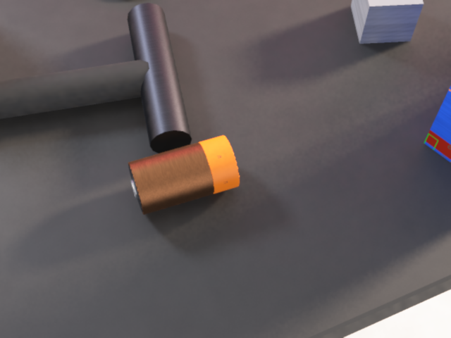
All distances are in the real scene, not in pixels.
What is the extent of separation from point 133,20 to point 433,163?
225 millimetres

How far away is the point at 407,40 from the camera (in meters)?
0.499

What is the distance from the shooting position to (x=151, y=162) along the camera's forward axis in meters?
0.405

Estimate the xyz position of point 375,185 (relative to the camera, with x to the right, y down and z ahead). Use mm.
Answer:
(95, 11, 436)

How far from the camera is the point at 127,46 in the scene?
494 mm

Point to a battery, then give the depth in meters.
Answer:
(184, 174), 0.403 meters

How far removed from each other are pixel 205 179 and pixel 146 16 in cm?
13.7

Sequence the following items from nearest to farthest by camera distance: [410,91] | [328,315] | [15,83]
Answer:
[328,315] → [15,83] → [410,91]

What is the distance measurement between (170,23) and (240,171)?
13.6 cm

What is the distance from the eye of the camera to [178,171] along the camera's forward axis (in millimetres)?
403

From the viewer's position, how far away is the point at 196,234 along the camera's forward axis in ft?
1.367

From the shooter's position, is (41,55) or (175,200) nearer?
(175,200)

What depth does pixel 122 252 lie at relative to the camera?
1.346 feet

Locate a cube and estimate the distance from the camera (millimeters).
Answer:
[385, 20], 479 millimeters

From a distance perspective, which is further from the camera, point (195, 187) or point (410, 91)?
point (410, 91)

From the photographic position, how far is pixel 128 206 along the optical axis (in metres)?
0.426

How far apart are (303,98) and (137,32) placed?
12.2 cm

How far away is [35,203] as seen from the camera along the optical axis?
0.427 metres

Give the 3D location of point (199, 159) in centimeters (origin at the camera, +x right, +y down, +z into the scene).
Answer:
(-1.5, -0.6, 40.6)
